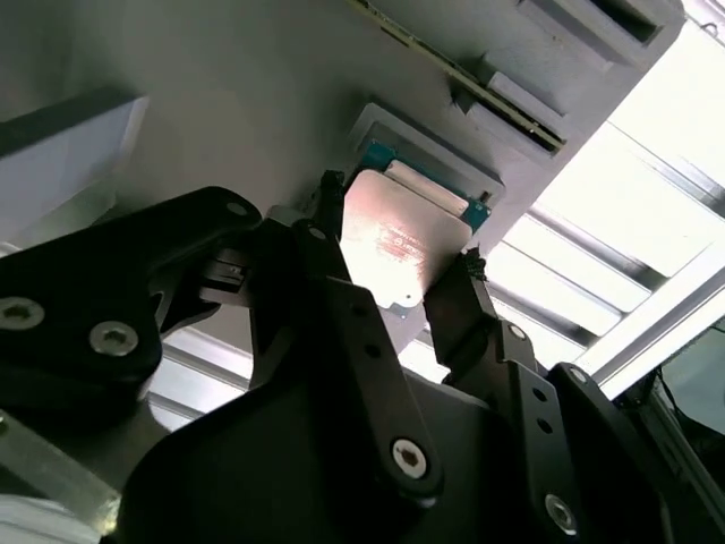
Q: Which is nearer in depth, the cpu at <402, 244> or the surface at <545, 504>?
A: surface at <545, 504>
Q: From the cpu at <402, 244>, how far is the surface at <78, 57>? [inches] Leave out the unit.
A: 5.0
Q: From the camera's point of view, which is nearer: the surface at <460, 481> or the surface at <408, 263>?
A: surface at <460, 481>
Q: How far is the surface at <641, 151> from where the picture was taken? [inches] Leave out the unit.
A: 6.6
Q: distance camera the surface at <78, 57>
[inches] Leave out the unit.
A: 6.0
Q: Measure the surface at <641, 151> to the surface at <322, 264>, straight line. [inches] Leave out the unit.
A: 5.5
